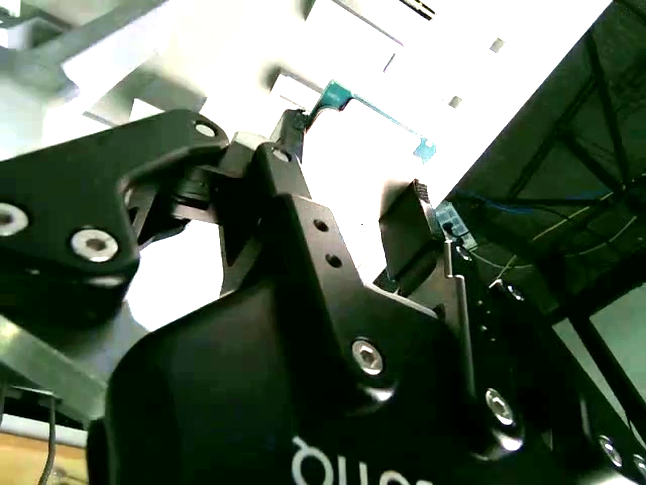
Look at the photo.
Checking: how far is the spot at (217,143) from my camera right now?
0.106 meters

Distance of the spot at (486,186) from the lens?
1.260 meters

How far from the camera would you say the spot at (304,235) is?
0.084 meters

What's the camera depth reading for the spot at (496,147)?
1.172 meters

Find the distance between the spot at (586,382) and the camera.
0.102 meters

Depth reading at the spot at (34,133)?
0.124 meters

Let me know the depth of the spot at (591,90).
1.057 meters

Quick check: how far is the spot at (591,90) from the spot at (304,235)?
1.280 meters

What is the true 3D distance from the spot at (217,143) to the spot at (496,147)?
1.222 meters

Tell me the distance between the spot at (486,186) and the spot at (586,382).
1.261 meters

